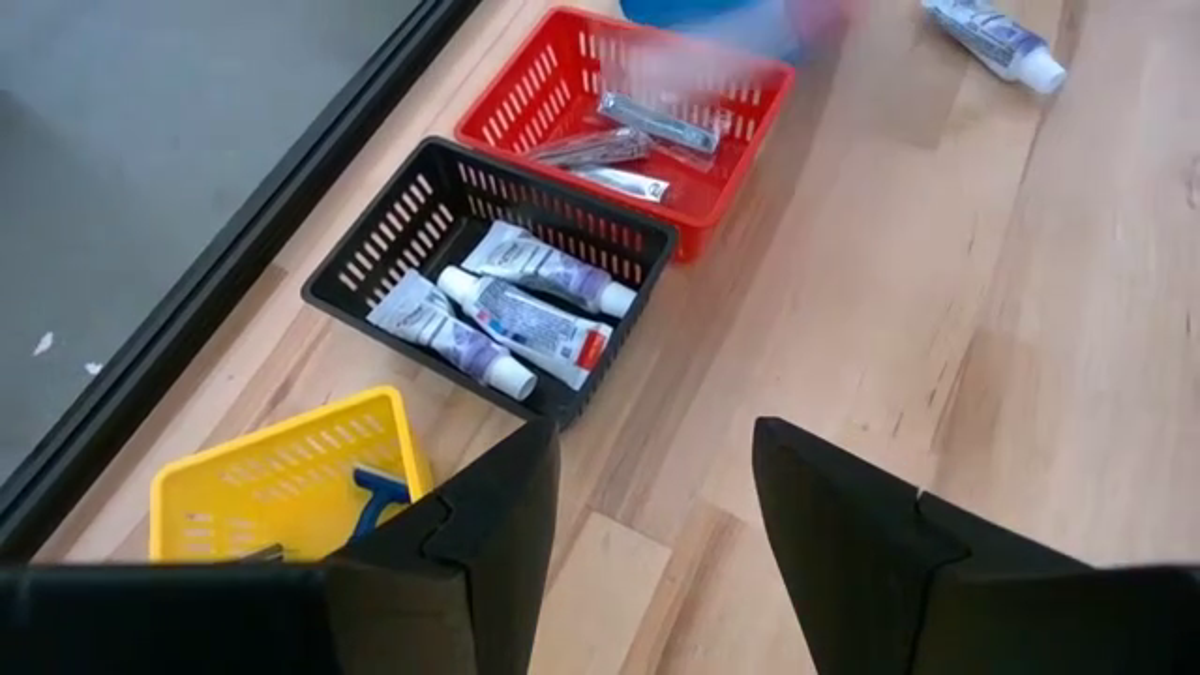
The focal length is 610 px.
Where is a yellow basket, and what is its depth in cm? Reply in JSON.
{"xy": [265, 490], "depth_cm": 28.2}
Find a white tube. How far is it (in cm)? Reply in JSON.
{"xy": [548, 336], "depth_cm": 30.9}
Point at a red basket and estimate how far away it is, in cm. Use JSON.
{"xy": [535, 109], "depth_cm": 36.4}
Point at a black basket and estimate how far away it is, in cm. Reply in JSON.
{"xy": [456, 190], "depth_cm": 34.7}
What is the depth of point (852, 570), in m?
0.07
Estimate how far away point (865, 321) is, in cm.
31.0
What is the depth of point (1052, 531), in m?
0.26
